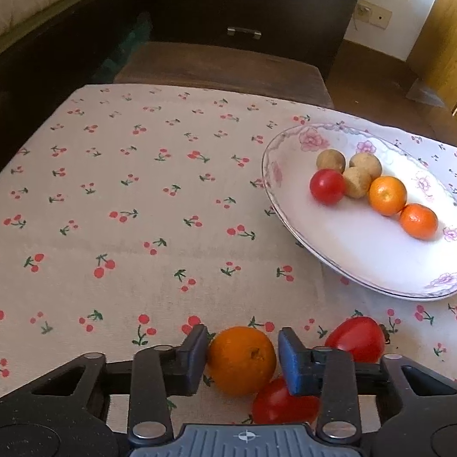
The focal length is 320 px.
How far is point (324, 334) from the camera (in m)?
0.188
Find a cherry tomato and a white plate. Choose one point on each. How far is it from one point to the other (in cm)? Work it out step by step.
Cherry tomato: pixel (327, 186), depth ≈ 23.1 cm
White plate: pixel (355, 253), depth ≈ 22.3 cm
Gap across the image ≈ 5.3 cm
Depth gap = 23.1 − 22.3 = 0.8 cm
Total distance = √(gap across the image² + depth gap²) = √(5.3² + 0.8²) = 5.4 cm
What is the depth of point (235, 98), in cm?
32.9
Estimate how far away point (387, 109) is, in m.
0.984
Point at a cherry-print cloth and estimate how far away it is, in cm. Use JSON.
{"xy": [82, 209], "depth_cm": 20.1}
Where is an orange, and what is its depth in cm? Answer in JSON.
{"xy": [242, 359], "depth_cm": 14.3}
